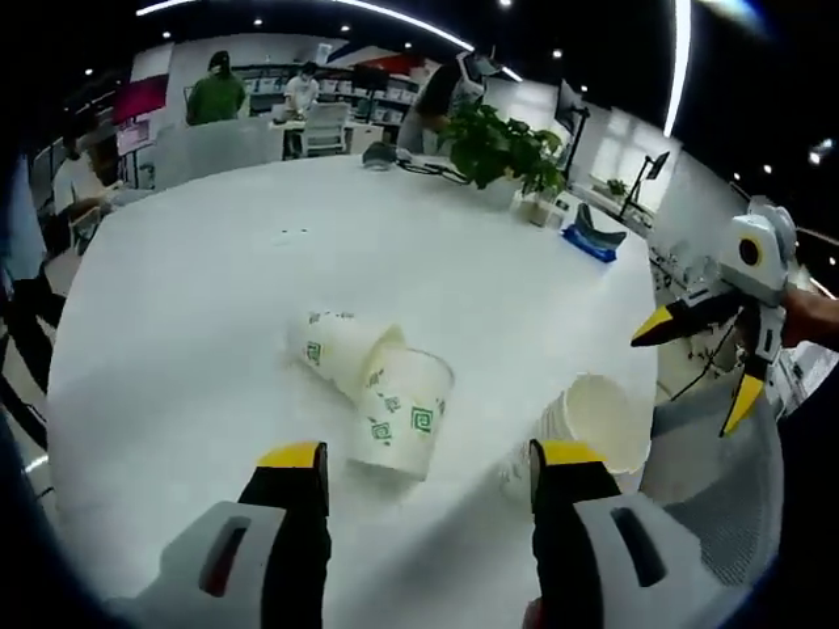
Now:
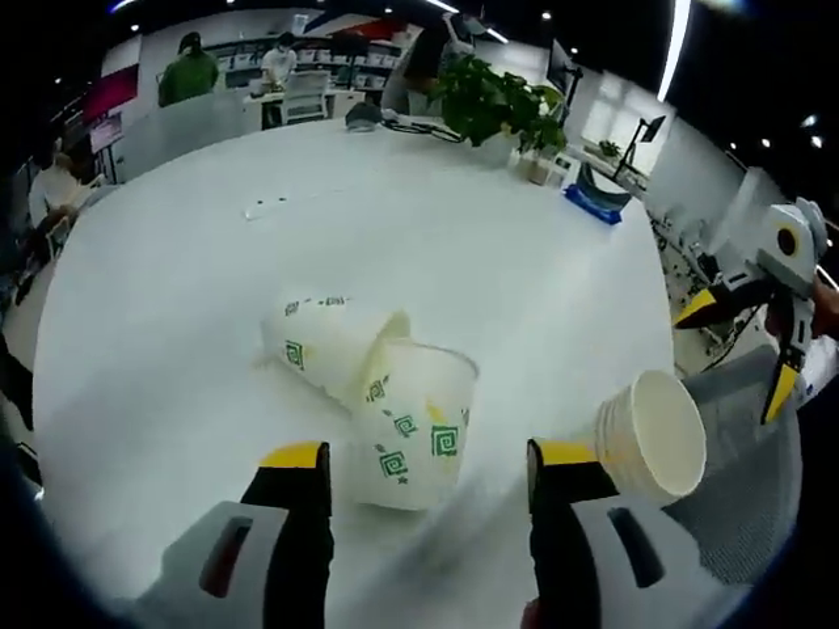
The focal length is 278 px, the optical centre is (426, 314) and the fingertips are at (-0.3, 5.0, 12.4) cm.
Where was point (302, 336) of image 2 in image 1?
[321, 338]
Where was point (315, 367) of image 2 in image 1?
[328, 364]
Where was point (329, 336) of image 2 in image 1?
[342, 340]
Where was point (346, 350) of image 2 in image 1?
[353, 352]
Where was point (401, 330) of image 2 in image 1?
[396, 338]
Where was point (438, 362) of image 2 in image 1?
[422, 363]
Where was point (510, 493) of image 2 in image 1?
[482, 489]
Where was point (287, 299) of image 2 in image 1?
[310, 311]
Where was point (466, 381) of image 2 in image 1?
[442, 379]
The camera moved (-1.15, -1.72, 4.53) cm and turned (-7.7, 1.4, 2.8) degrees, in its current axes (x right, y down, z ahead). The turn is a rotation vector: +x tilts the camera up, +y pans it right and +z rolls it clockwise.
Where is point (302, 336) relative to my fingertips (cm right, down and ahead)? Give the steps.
Same point in image 1: (321, 338)
Lens distortion: small
Without the rotation = (321, 338) rotated by (7.7, -1.4, -2.8) degrees = (314, 306)
Parallax in y = 306 - 336 = -30 px
Pixels from centre = 306 - 314 = -8 px
Depth = (focal length * move down - pixels from centre * move ahead) / parallax = (278 * (-1.72) - (-8) * 4.53) / (-30) = (-478.16 - (-36.24)) / (-30) = -441.92 / (-30) = 14.7 cm
Right of the camera: about -7.1 cm
Down from the camera: about 1.2 cm
From the fingertips = (right, down, depth) - fingertips = (-7.1, 1.2, 14.7) - (-0.3, 5.0, 12.4) = (-6.8, -3.8, 2.3) cm
Between the fingers? no
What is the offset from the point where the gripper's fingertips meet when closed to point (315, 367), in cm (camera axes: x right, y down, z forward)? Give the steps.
Same point in image 1: (328, 364)
Lens distortion: small
Without the rotation = (328, 364) rotated by (7.7, -1.4, -2.8) degrees = (324, 331)
Parallax in y = 331 - 367 = -36 px
Pixels from centre = 331 - 314 = 17 px
Depth = (focal length * move down - pixels from centre * move ahead) / parallax = (278 * (-1.72) - 17 * 4.53) / (-36) = (-478.16 - 77.01) / (-36) = -555.17 / (-36) = 15.4 cm
Right of the camera: about -6.6 cm
Down from the camera: about 3.1 cm
From the fingertips = (right, down, depth) - fingertips = (-6.6, 3.1, 15.4) - (-0.3, 5.0, 12.4) = (-6.3, -1.9, 3.0) cm
Between the fingers? no
